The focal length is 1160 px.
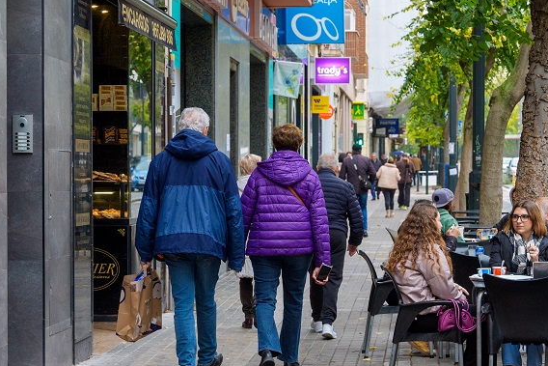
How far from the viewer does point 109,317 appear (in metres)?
11.5

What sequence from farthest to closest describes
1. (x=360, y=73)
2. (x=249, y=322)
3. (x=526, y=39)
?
(x=360, y=73)
(x=526, y=39)
(x=249, y=322)

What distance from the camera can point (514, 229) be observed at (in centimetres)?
861

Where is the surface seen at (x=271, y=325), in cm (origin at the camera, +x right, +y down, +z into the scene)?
(-2, 104, 842)

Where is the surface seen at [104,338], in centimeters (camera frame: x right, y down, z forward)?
(-155, 142, 1053)

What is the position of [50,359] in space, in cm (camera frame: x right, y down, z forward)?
(-160, 126, 822)

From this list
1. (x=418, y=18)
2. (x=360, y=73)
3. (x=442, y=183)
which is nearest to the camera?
(x=418, y=18)

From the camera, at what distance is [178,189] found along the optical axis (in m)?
8.13

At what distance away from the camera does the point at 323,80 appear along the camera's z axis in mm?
29198

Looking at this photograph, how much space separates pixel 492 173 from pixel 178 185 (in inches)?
411

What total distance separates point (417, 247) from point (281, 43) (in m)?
14.9

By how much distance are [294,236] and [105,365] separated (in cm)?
190

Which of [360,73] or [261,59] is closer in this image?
[261,59]

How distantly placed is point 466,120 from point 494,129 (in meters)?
10.7

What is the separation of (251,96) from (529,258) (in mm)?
13167

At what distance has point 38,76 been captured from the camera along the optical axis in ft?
26.3

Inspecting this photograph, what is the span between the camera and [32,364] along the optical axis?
8.09 metres

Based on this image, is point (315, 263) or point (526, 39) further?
point (526, 39)

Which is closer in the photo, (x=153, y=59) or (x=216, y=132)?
(x=153, y=59)

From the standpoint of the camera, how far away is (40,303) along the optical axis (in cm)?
806

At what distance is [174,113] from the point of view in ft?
43.2

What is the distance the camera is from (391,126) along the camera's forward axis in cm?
6120

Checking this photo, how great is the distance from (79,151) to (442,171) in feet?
106
